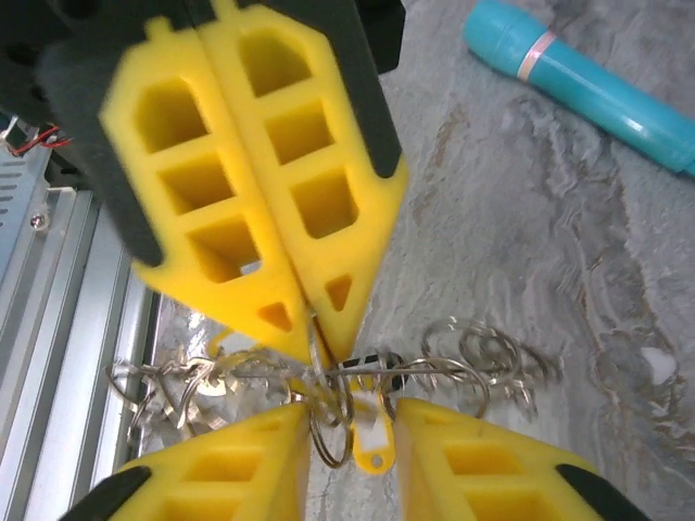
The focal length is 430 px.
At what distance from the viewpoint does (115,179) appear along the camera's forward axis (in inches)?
2.75

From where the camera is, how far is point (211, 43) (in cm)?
6.8

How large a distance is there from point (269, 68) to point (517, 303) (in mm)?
228

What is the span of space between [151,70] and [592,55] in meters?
0.423

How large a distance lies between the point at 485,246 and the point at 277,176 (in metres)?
0.231

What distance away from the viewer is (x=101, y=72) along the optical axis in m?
0.068

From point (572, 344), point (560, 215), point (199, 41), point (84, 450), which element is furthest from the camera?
point (560, 215)

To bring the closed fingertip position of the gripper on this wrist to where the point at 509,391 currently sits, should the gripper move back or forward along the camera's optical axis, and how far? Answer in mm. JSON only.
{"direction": "forward", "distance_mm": 142}

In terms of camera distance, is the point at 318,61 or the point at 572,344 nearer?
the point at 318,61

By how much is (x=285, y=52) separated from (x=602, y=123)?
326 mm

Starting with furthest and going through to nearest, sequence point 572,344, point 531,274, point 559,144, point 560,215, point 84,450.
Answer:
point 559,144
point 560,215
point 531,274
point 572,344
point 84,450

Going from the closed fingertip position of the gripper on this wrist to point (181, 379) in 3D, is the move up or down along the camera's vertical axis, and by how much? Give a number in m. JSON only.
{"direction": "down", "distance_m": 0.031}

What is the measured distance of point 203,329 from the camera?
0.251 m

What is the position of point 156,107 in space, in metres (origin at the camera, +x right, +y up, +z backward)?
(-0.033, 0.026, -0.072)

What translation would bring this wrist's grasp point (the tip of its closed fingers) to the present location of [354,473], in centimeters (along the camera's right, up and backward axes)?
(0.2, -7.3, -12.2)

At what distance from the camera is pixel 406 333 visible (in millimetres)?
251

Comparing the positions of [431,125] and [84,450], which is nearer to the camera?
[84,450]

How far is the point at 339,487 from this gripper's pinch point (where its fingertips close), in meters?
0.143

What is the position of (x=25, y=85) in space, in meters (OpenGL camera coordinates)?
(-0.069, 0.037, -0.089)

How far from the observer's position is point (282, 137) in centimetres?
7.5

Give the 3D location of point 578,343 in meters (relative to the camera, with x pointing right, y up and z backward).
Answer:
(0.135, -0.049, -0.248)

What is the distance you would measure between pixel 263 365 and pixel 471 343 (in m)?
0.121

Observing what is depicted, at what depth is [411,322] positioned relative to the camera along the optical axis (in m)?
0.254

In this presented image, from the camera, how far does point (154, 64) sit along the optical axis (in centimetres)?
6.8

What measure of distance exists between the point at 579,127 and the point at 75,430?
397 mm

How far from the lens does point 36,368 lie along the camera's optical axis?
239mm

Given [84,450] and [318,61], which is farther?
[84,450]
